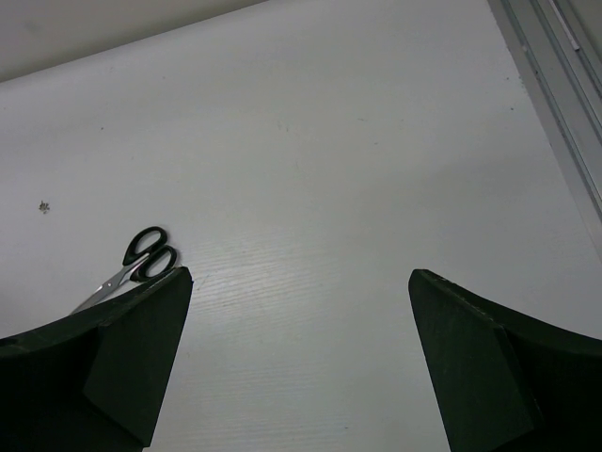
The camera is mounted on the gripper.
Prompt: Give me the range from the camera to the spot at column 542, row 292. (in inches) Just the number.
Response: 12.8

Prompt: Is the spot at column 296, row 338 nearer than 20 inches to the camera or not?
Response: Yes.

Prompt: Checking: how far is the spot at column 461, row 317 from my camera right now? (in inches) Just the number.
Response: 4.0

Prompt: How far is the spot at column 461, row 317 to the spot at column 474, row 348? (in inches) Just the number.
Response: 0.4

Prompt: From the camera, how far is the spot at column 414, row 84? (in inches) Just the number.
Response: 17.0

Prompt: What distance is the spot at column 18, row 24 from the camera at? (in inches) Just the number.
Response: 21.2

Prompt: how far away is the spot at column 148, row 148 from the camera in this shot
(in inches) Just the number.
Response: 19.3

